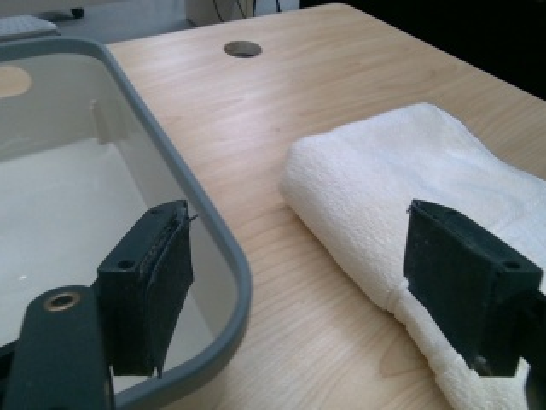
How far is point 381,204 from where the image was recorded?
0.22 metres

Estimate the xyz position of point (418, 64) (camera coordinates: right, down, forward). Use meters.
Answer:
(0.187, -0.181, 0.481)

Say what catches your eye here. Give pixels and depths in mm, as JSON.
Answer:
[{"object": "towel", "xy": [429, 180], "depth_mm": 252}]

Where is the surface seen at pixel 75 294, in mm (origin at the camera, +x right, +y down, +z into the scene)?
(-36, 16, 66)

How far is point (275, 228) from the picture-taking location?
0.27 metres

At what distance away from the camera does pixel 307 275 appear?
24.6 centimetres

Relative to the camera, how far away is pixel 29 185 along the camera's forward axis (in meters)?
0.28

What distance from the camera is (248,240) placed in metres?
0.26

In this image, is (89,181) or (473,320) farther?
(89,181)

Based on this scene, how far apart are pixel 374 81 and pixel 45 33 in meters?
1.67

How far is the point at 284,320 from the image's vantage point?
223 mm

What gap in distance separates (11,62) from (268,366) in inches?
10.55

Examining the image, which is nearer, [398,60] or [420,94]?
[420,94]

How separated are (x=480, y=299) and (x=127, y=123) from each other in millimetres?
236

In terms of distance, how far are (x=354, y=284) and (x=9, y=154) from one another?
0.929ft

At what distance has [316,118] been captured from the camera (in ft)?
1.23

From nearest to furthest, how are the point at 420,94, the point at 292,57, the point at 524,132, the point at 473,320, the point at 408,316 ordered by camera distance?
the point at 473,320 < the point at 408,316 < the point at 524,132 < the point at 420,94 < the point at 292,57

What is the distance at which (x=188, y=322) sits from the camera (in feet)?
0.70
